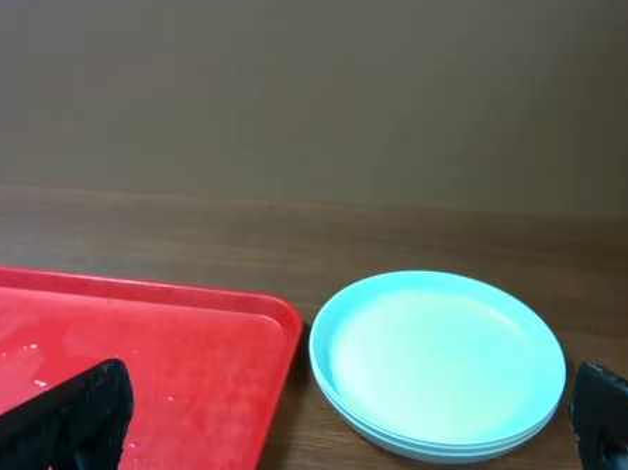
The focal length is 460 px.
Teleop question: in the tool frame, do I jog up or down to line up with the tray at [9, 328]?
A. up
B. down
B. down
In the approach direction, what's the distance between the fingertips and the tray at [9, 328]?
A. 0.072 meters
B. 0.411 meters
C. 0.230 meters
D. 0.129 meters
C. 0.230 meters
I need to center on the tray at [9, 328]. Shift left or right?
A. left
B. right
A. left
